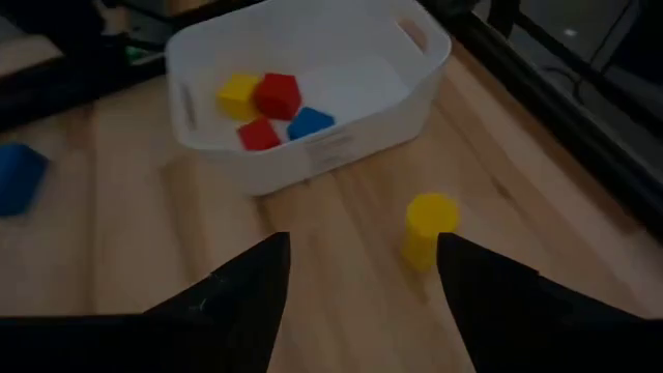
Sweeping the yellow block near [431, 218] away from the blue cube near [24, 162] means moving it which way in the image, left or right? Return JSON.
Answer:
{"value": "right"}
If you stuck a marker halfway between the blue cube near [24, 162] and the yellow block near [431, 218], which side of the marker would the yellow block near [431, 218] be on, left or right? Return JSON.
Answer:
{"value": "right"}
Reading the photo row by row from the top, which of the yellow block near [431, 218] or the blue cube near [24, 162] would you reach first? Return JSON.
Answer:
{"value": "the blue cube"}
